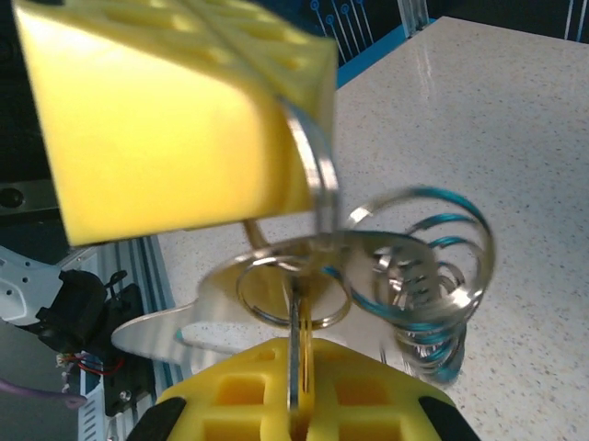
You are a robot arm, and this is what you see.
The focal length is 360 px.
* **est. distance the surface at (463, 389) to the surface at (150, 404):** 0.360 meters
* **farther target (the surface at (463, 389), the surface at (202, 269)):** the surface at (202, 269)
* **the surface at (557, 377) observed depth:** 0.296 meters
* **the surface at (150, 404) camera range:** 0.441 meters
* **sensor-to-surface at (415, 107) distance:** 0.576 meters
